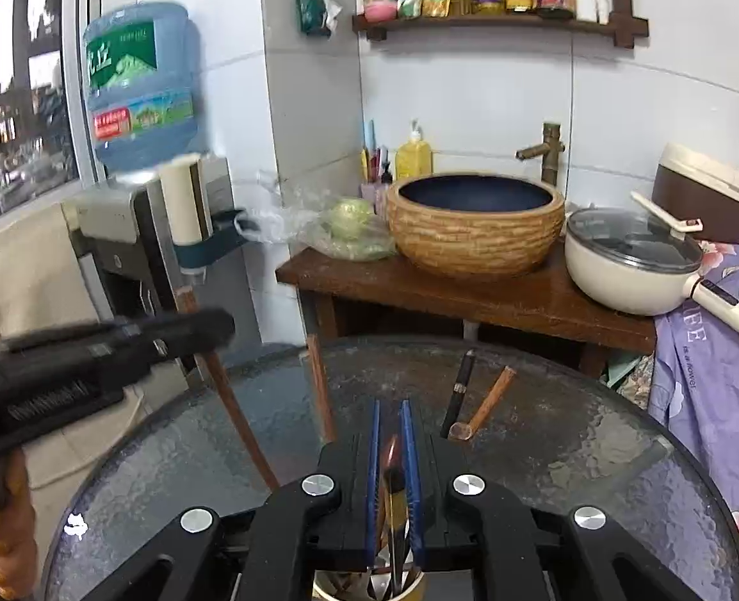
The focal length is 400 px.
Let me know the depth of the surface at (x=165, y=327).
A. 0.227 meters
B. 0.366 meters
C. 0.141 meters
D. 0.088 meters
C.
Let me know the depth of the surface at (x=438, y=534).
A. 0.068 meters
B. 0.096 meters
A.
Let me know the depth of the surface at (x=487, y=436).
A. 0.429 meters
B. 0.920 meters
A.
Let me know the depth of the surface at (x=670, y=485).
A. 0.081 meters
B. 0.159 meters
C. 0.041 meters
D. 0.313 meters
D.
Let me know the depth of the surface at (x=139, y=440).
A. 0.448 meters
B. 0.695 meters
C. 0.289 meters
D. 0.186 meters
A.
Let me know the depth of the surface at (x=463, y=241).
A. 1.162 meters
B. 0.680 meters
B.
